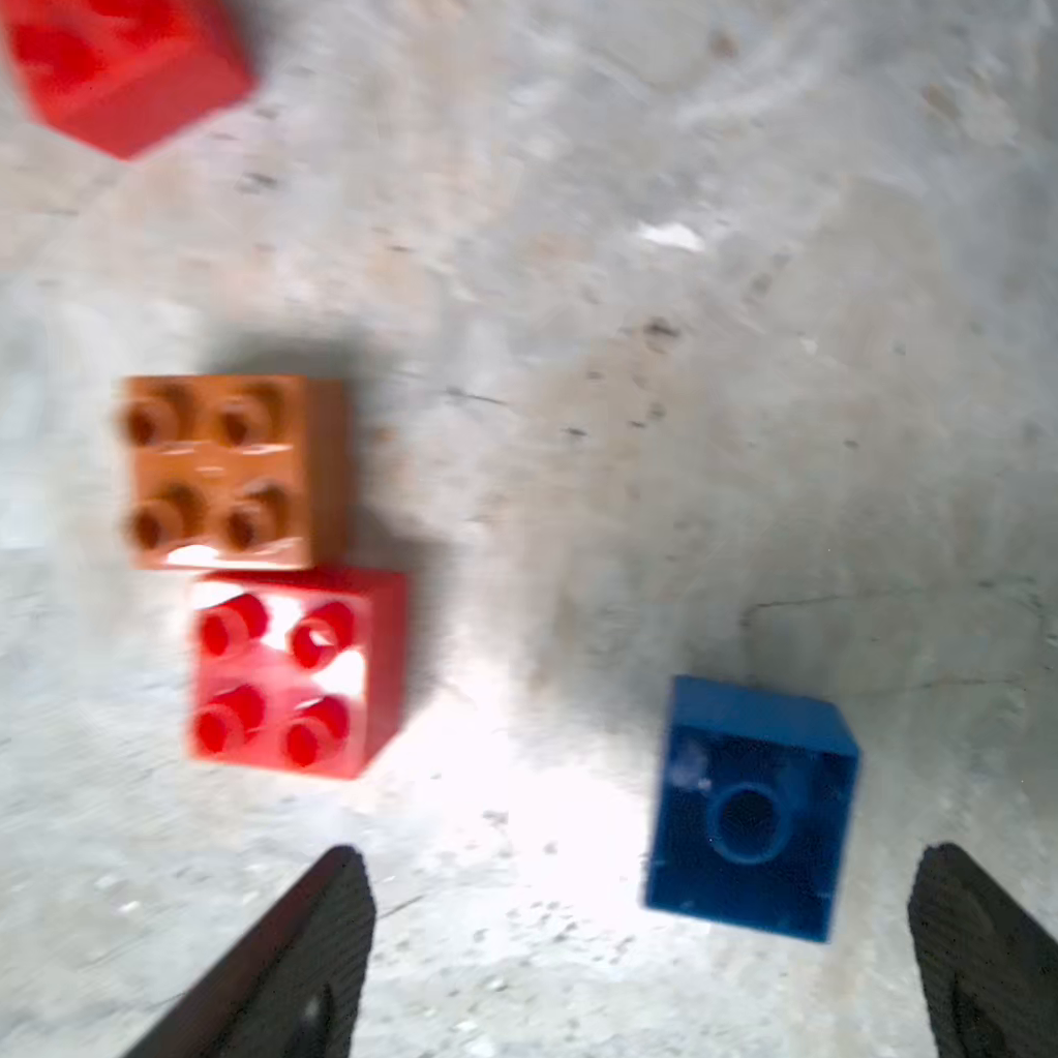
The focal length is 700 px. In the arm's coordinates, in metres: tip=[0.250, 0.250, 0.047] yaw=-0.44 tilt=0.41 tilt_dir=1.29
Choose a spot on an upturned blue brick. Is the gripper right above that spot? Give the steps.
Upturned blue brick: at (753, 810)
Spot straight below the gripper: (644, 750)
Offset right in the image ≈ 0.020 m
Offset up in the image ≈ -0.002 m
Image right, in the arm's axes = (cos(yaw), sin(yaw)) = (cos(-0.44), sin(-0.44)) = (0.905, -0.426)
Image up, in the arm's axes = (-sin(yaw), cos(yaw)) = (0.426, 0.905)
Move = offset right × image right + offset up × image up = 0.020 × (0.905, -0.426) + (-0.002) × (0.426, 0.905) = (0.017, -0.010) m
Target = tip + move = (0.250, 0.250) + (0.017, -0.010) = (0.267, 0.240) m
Length of the move = √(0.017² + (-0.010)²) = 0.01972 m
Lined up (within 0.02 m)? 0.01972 < 0.02, so yes
